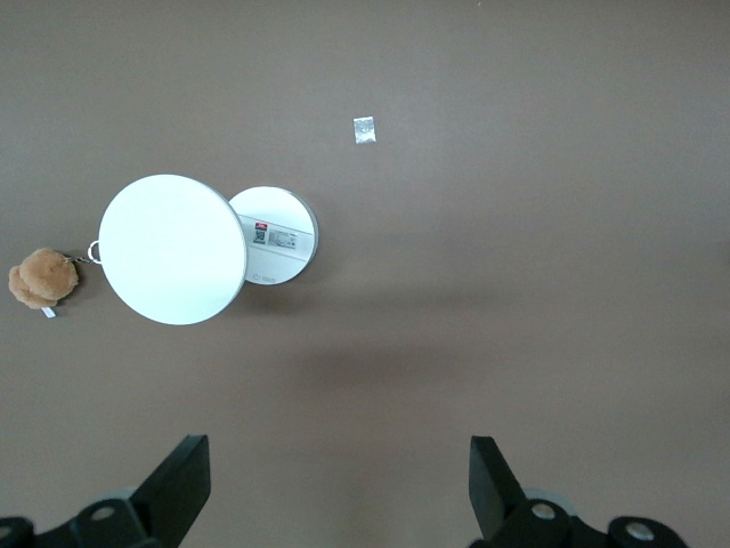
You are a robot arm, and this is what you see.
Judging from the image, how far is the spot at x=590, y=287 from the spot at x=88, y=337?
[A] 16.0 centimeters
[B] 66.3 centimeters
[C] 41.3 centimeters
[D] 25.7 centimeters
B

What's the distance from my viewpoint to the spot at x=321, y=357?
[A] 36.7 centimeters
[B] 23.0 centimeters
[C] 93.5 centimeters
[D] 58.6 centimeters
D

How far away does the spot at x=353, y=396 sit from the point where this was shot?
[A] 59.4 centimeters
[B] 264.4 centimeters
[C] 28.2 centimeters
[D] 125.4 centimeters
A

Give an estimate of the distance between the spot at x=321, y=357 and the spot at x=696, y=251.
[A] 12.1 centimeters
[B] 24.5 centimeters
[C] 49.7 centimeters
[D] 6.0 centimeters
C

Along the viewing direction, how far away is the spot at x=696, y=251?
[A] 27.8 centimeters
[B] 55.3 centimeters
B

